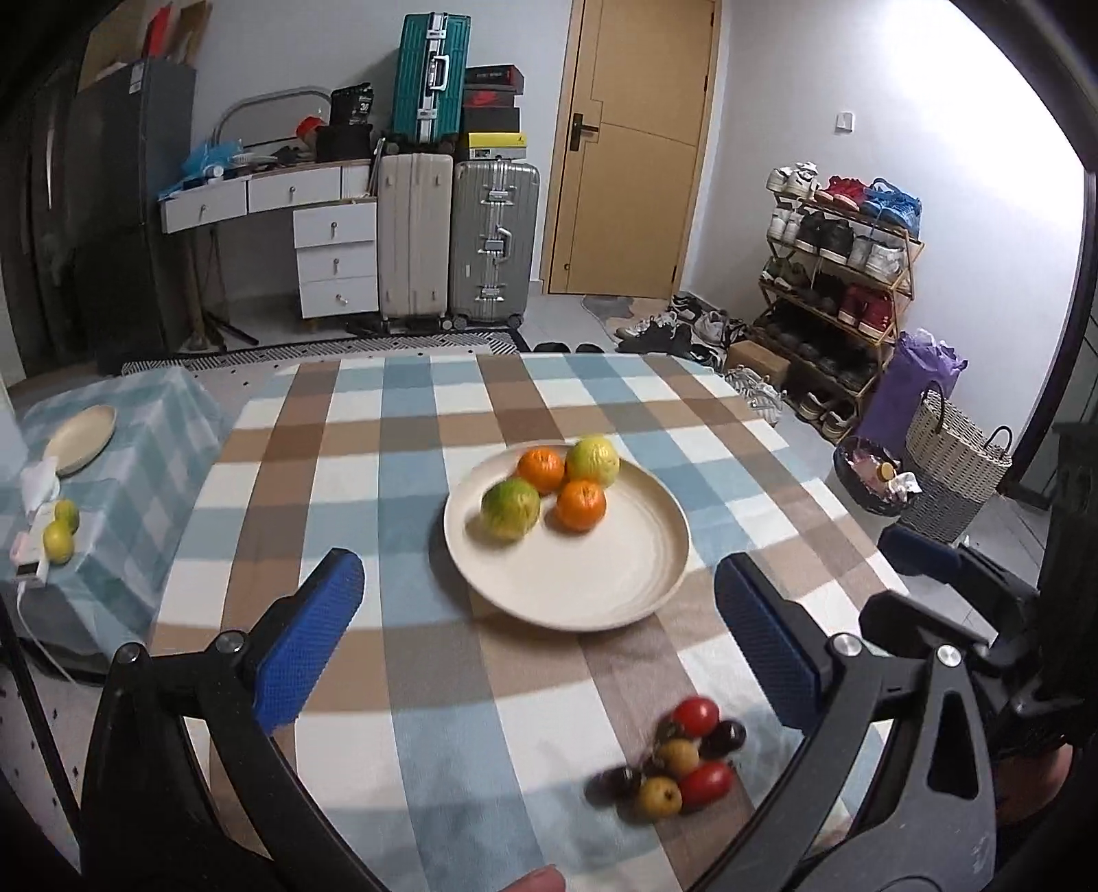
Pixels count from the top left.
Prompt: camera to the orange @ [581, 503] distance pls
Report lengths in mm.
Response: Close to 333 mm.

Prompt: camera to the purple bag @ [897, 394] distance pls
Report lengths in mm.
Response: Close to 1031 mm.

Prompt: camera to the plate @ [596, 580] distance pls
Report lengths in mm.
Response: Close to 308 mm.

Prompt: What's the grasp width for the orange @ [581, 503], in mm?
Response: About 41 mm, judging by the image.

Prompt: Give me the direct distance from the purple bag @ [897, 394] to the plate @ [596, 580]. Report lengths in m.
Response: Roughly 1.386 m.

